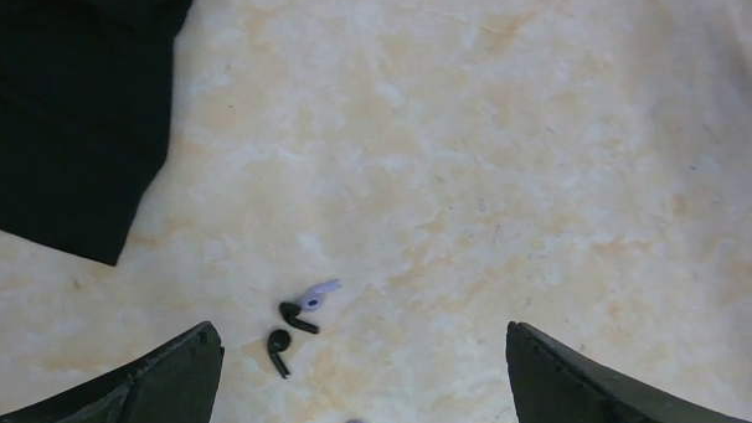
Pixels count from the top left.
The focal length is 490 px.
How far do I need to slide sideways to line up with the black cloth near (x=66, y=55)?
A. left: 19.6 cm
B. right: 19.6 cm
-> A
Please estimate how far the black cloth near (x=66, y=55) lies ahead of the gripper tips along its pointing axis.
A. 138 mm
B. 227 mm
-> B
